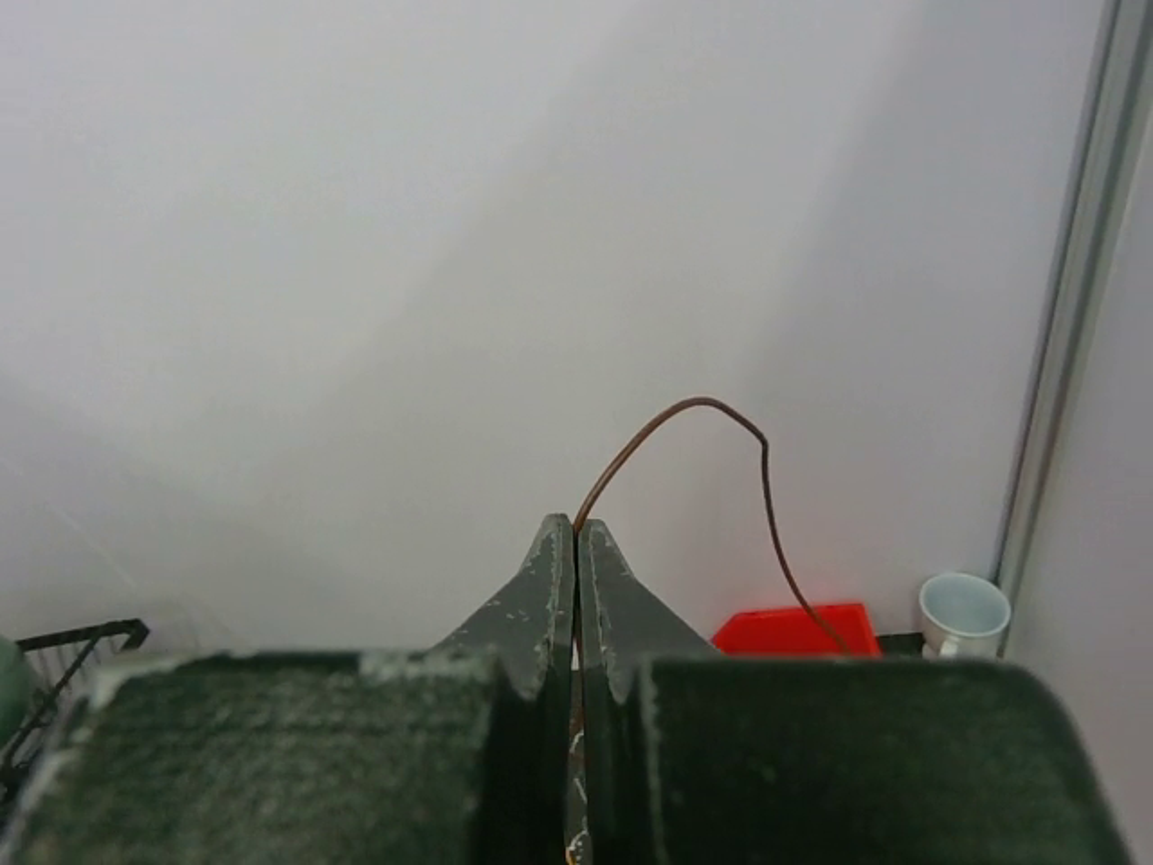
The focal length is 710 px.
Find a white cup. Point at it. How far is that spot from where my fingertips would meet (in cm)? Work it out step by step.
Where the fingertips would meet: pixel (575, 532), depth ≈ 14.9 cm
White cup: pixel (966, 611), depth ≈ 75.1 cm
Forward = object depth - fingertip depth = 75.1 - 14.9 = 60.2 cm
Right of the fingertips ≈ 41.3 cm
Down from the fingertips ≈ 16.5 cm
Total distance = √(forward² + right² + down²) = √(60.2² + 41.3² + 16.5²) = 74.8 cm
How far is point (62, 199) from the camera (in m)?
0.555
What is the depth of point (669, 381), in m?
0.644
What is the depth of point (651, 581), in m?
0.788
